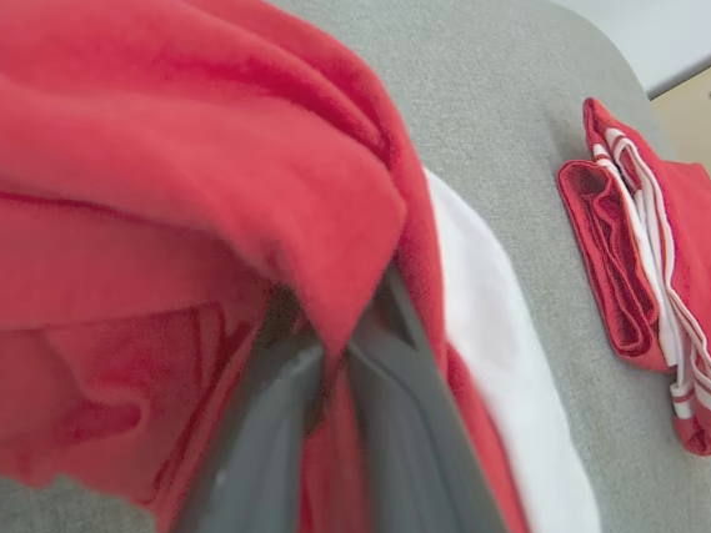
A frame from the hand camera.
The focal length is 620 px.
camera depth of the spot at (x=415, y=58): 0.301 metres
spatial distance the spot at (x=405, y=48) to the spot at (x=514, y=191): 0.090 metres
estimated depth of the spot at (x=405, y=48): 0.299 metres
